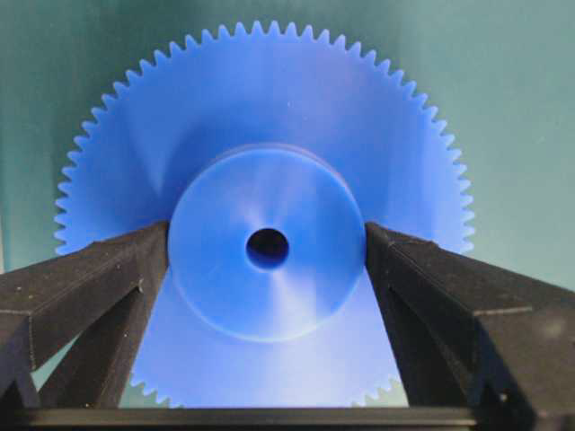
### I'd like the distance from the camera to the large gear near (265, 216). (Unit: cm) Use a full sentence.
The large gear near (265, 216) is at a depth of 15.9 cm.

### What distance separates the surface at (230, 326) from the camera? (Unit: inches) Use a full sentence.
Measured from the camera, the surface at (230, 326) is 6.5 in away.

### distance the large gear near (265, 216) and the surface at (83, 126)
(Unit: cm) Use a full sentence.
The distance from the large gear near (265, 216) to the surface at (83, 126) is 6.2 cm.

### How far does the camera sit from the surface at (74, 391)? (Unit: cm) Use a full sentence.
The depth of the surface at (74, 391) is 12.4 cm.

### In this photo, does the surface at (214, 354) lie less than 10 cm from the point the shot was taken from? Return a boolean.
False

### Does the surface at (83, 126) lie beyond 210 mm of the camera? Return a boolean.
False

